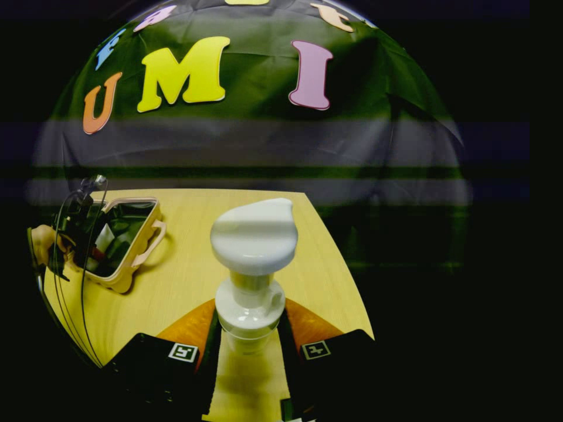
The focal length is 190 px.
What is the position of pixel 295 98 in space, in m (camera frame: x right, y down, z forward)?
(0.075, -0.469, 0.600)

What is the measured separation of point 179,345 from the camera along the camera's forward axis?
0.058m

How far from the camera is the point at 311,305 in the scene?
14.22 inches

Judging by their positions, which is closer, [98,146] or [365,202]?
[98,146]

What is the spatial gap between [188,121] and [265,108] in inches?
11.09

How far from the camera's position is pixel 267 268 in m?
0.069

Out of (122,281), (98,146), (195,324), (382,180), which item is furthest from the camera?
(382,180)

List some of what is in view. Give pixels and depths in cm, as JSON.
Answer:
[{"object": "suitcase", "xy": [131, 258], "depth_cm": 30.2}, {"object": "yellow wooden table", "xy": [202, 258], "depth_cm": 41.4}, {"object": "white pump bottle", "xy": [253, 247], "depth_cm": 7.0}]

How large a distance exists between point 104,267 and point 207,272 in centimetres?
25.8

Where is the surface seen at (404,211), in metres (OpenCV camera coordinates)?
(0.639, -0.017, 0.843)

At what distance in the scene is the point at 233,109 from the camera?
582 millimetres

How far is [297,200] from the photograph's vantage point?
75.7cm

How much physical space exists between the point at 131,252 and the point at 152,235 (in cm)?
12.8

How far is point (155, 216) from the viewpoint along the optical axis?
434 mm

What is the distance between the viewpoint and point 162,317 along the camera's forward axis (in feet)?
0.846

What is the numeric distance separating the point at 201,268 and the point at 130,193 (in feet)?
1.729

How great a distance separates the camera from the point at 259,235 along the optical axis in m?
0.076

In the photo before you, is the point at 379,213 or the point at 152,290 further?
the point at 379,213
